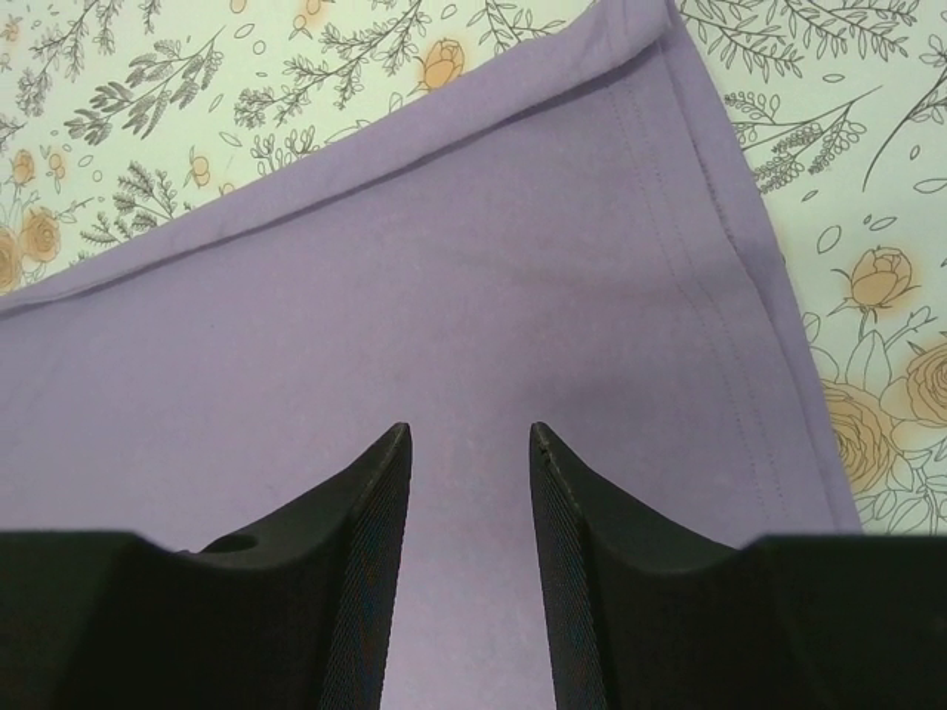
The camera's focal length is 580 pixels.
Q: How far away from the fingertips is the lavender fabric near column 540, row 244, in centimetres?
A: 10 cm.
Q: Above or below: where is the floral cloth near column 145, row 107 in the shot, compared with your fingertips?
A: Above.
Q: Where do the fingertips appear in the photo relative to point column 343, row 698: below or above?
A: Above.
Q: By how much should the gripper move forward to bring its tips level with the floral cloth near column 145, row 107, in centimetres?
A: 19 cm.
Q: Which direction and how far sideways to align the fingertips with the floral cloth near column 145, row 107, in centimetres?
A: Left 16 cm.
